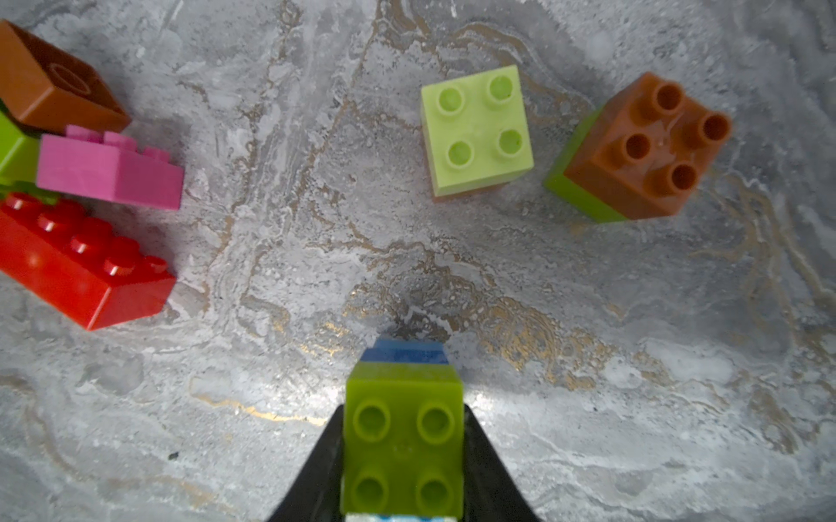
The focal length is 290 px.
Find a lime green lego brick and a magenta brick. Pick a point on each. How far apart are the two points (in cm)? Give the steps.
Lime green lego brick: at (474, 122), depth: about 9.5 cm
Magenta brick: at (88, 164), depth: about 11.0 cm
Offset in the image plane: about 14.2 cm
Depth offset = 11.0 - 9.5 = 1.5 cm
Straight-line distance = sqrt(offset in the image plane^2 + depth offset^2) = sqrt(14.2^2 + 1.5^2) = 14.3 cm
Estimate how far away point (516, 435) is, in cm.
13.5
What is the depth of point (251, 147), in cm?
13.8
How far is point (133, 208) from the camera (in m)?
0.142
